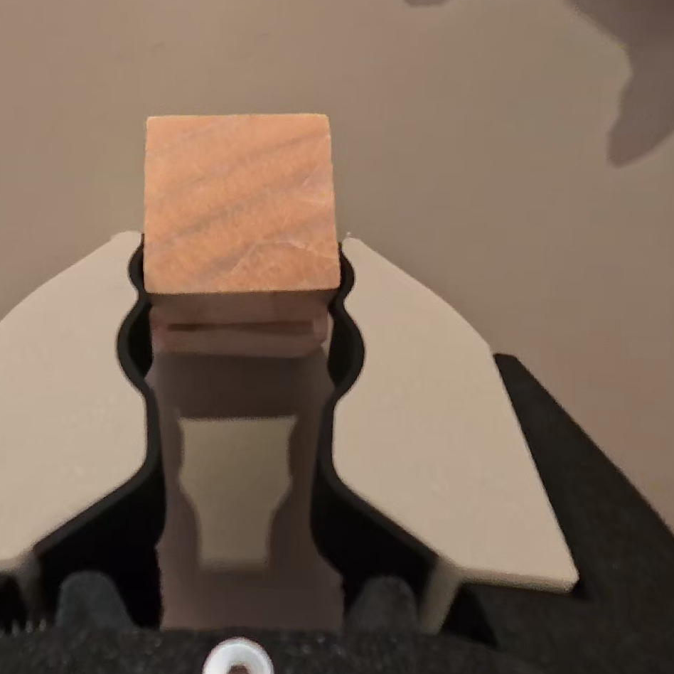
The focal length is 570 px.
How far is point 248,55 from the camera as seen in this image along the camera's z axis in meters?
0.215

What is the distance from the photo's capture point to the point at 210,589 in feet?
0.605

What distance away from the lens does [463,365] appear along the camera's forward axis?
95 mm

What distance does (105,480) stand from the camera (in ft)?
0.224

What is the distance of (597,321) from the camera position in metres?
0.229

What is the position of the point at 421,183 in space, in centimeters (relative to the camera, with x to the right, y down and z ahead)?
(3.0, -6.0, 22.2)

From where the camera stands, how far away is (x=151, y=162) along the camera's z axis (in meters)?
0.109

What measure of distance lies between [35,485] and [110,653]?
2.5cm

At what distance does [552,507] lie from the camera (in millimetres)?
76

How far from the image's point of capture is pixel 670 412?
0.751 feet

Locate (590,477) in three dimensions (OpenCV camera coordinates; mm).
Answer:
(31, 17, 81)

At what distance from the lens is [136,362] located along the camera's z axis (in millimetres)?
98

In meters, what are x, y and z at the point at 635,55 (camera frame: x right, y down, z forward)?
(0.121, -0.119, 0.252)
